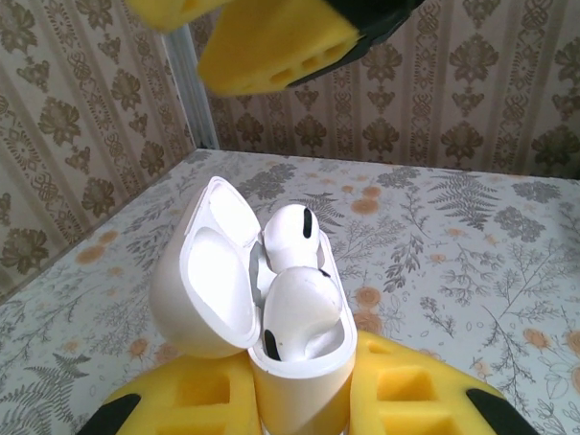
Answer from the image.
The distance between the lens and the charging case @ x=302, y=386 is 6 centimeters.
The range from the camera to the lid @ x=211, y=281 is 7 centimeters.
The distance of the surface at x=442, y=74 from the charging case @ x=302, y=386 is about 63 centimeters.
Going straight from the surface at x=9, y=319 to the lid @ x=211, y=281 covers 53 centimeters.
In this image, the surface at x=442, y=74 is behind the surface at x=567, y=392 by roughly 28 centimeters.
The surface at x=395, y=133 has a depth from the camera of 68 centimeters.
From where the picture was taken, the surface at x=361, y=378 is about 7 centimeters away.
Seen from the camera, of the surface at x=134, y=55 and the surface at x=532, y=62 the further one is the surface at x=134, y=55.
